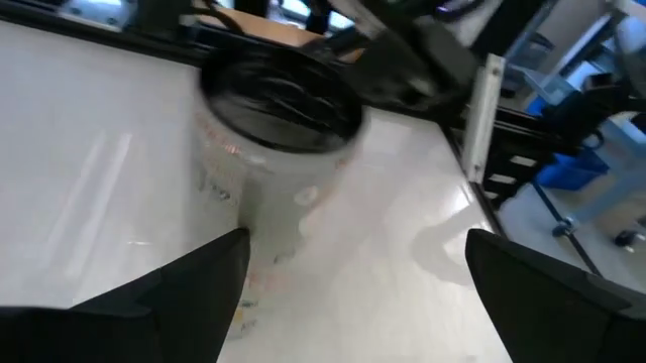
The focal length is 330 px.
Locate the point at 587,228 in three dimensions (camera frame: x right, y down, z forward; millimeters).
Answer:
(1584, 262, 1953)

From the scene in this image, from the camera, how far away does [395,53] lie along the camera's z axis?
0.152m

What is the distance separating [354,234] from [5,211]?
0.771 ft

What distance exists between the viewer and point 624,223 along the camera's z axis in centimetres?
205.7

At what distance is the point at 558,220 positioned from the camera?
6.366 ft

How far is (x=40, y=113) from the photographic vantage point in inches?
9.82

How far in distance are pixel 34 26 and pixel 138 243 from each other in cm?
26.4

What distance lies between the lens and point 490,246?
0.092m

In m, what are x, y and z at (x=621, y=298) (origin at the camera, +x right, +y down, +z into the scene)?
(0.055, 0.021, 0.060)

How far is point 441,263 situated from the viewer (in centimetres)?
28.9

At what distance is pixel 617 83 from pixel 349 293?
0.500 metres

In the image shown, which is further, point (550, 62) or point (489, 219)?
point (550, 62)

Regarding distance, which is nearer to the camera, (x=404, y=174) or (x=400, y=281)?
(x=400, y=281)

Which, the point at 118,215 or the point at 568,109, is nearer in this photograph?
the point at 118,215

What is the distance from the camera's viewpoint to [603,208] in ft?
6.046

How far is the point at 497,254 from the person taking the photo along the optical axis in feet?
0.291

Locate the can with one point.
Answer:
[278,131]

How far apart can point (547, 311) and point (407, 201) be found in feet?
0.851
